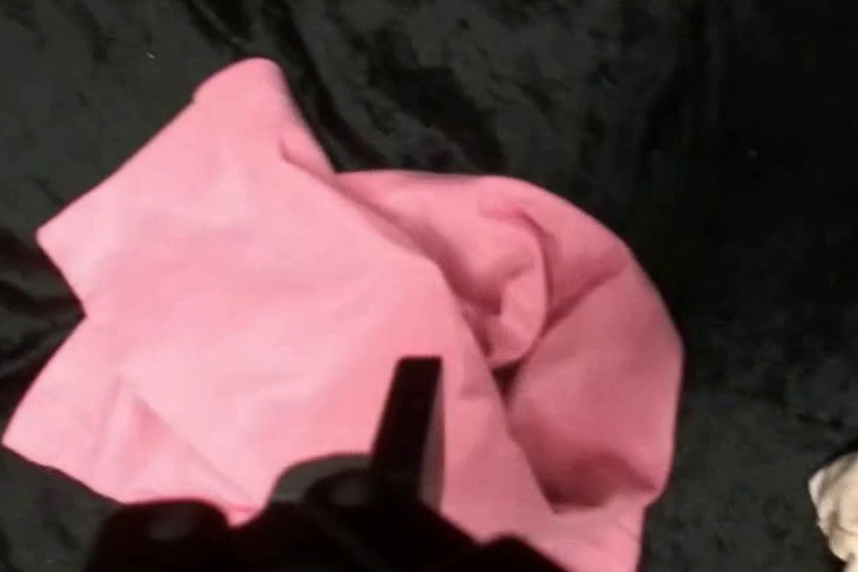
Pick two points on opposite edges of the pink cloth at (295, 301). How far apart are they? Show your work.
Physical size ≈ 23.7 cm
Edge pixels: (47, 252), (678, 377)
Size in pixels = sqrt((678 - 47)^2 + (377 - 252)^2) = 643 px
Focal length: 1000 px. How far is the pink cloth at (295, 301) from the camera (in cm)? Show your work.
Distance from the camera = focal length * physical size / size in pixels = 1000 * 23.7 / 643 = 36.9 cm
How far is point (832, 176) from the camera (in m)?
0.364
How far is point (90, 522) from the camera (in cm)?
41.3
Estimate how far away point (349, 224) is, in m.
0.334
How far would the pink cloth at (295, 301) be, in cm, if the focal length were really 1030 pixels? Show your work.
Distance from the camera = focal length * physical size / size in pixels = 1030 * 23.7 / 643 = 38.0 cm
